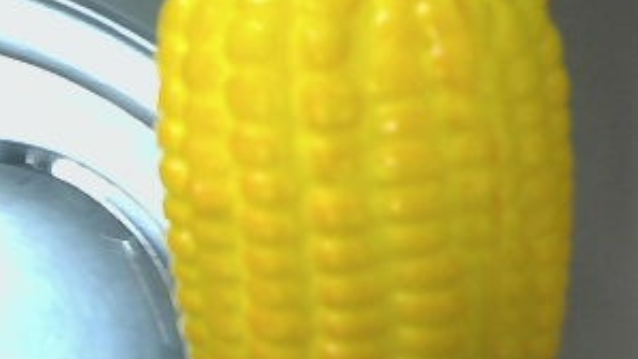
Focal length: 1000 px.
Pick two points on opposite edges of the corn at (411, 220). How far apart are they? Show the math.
Physical size ≈ 4.7 cm
Edge pixels: (170, 220), (570, 220)
Size in pixels = 570 − 170 = 400 px
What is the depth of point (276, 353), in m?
0.114
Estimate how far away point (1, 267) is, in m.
0.293
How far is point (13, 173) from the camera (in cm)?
29.0
